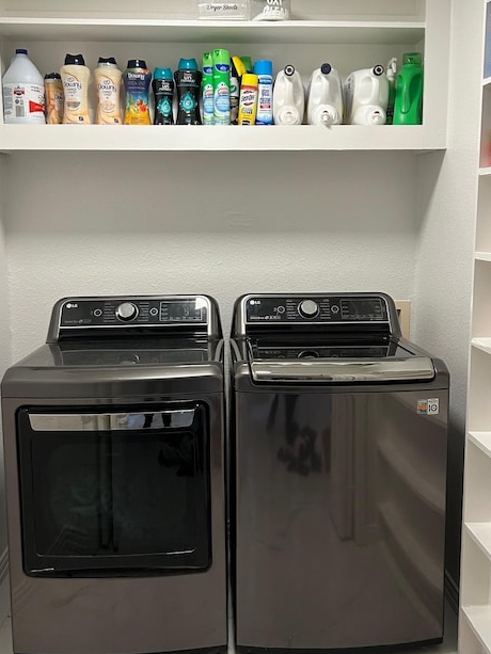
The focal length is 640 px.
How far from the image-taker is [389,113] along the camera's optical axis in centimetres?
227

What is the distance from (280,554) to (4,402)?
918 millimetres

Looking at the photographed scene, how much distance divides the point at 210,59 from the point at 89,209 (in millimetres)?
740

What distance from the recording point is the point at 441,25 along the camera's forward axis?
210cm

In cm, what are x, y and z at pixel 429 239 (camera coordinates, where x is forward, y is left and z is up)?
(238, -69, 33)

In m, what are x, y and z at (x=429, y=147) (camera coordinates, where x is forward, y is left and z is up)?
(2.16, -0.63, 0.62)

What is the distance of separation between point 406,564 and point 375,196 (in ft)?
4.43

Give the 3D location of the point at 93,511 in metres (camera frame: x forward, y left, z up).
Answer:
(1.91, 0.44, -0.54)

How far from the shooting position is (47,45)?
231 centimetres

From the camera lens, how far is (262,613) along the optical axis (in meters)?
1.98

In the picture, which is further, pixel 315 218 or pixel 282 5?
pixel 315 218

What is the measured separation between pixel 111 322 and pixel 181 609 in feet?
3.14

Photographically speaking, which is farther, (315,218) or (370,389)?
(315,218)

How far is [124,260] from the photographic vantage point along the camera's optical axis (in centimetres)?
250

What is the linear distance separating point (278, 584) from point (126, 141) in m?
1.49

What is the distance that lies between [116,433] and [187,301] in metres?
0.61

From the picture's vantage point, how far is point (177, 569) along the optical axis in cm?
195

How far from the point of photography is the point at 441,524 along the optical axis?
6.44 ft

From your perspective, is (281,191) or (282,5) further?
(281,191)

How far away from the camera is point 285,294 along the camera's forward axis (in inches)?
91.7

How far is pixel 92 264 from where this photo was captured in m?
2.50
